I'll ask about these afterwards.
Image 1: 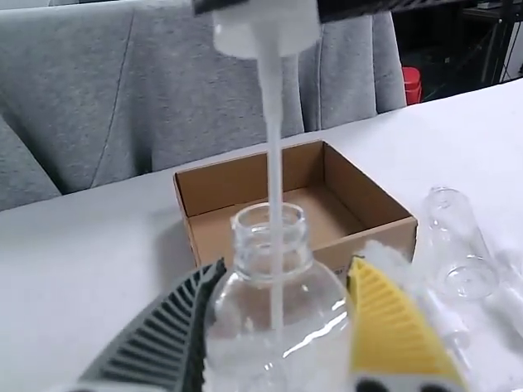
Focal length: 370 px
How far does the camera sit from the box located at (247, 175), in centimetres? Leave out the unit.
39.1

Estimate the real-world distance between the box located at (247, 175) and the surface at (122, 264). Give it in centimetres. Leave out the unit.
14.9

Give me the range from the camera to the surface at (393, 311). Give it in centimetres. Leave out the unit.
9.7

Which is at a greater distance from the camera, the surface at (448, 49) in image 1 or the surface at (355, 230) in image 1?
surface at (448, 49) in image 1

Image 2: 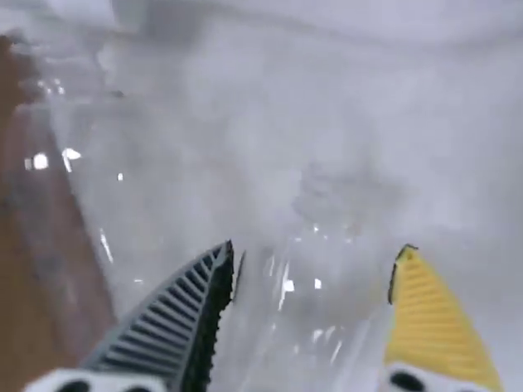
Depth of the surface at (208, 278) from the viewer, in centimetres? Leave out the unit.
11.2

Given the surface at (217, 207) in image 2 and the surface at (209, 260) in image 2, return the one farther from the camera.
surface at (217, 207) in image 2

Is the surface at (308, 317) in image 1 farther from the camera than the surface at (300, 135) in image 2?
no

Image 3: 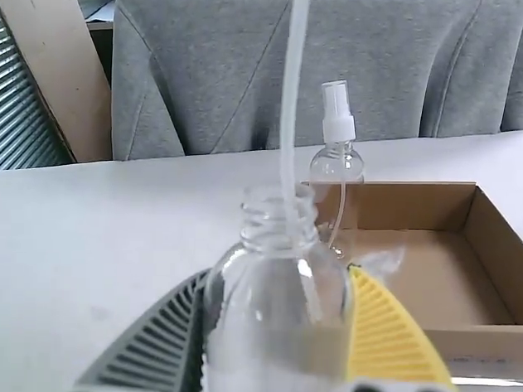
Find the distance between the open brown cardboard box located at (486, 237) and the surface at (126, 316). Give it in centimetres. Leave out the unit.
30.1

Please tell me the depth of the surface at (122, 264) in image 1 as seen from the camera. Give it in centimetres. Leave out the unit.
34.3

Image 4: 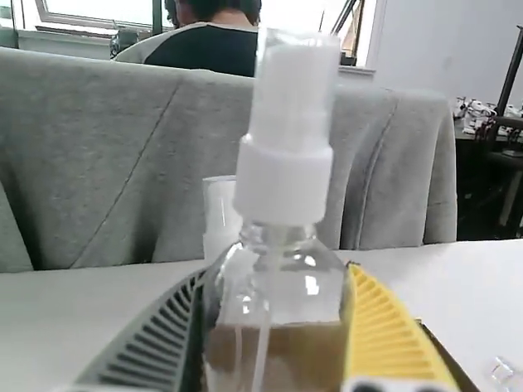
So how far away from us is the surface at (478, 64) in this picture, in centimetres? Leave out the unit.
231.6

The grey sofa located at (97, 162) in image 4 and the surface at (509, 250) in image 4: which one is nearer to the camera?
grey sofa located at (97, 162) in image 4

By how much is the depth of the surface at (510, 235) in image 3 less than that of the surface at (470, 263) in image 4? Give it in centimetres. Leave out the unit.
15.1

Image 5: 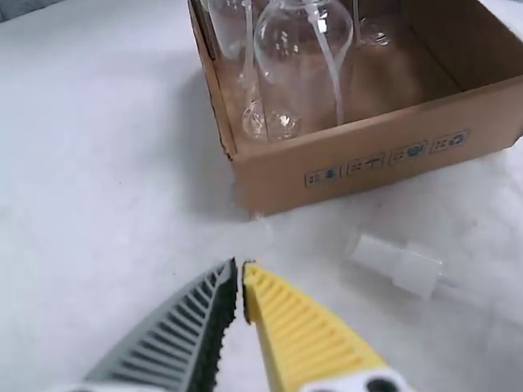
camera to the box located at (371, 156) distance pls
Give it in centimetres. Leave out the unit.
23.7

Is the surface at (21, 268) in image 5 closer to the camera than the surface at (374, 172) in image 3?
yes

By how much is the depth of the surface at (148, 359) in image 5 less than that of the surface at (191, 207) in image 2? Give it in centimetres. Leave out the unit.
6.0

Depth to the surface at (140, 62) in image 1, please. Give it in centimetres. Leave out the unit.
39.0

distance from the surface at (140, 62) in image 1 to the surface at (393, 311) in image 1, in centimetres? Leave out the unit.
37.3

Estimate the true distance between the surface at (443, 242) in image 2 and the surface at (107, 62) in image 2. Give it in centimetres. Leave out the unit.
13.8

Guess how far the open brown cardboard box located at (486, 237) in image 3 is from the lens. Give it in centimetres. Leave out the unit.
31.5

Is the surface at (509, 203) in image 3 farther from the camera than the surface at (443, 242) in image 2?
yes

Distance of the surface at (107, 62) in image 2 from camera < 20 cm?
yes

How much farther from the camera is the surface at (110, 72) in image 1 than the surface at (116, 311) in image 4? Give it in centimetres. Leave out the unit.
7.1

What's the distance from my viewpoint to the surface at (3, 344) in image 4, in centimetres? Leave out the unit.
27.6

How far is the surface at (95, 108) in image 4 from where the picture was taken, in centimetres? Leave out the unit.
31.5

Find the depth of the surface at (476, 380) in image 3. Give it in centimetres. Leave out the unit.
23.1

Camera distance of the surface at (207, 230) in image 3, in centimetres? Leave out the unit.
36.3

